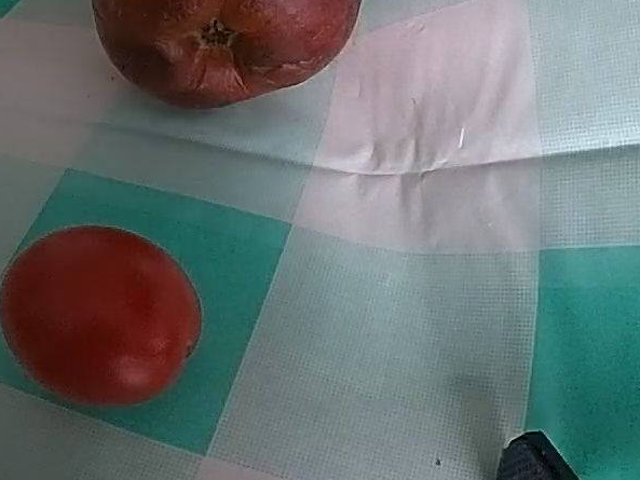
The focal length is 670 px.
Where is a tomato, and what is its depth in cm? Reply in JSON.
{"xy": [98, 314], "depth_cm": 10.1}
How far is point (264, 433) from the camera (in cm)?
11.6
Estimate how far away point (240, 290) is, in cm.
13.3
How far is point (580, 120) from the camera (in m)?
0.105
